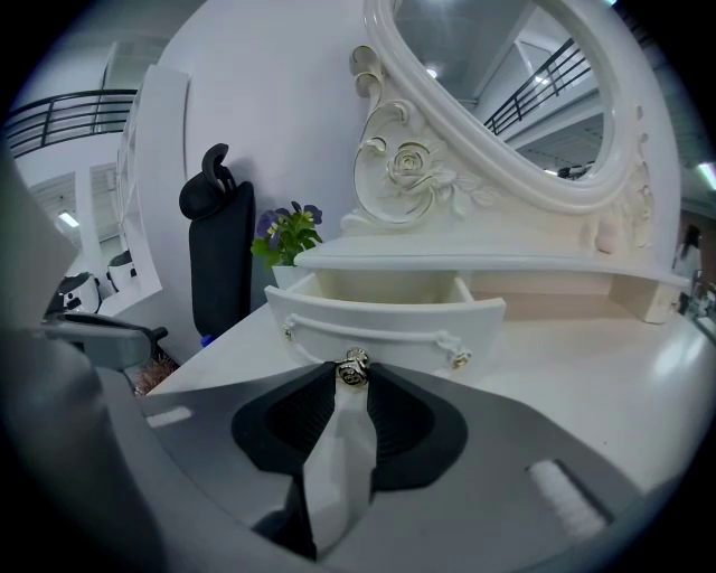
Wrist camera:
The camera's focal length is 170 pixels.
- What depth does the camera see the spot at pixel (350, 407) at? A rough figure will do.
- 0.12 meters.
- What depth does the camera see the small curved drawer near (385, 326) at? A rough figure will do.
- 0.10 meters.
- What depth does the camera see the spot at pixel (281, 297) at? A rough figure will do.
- 0.13 meters.
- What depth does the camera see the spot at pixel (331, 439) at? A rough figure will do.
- 0.09 meters.
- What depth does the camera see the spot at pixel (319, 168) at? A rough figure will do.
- 0.32 meters.
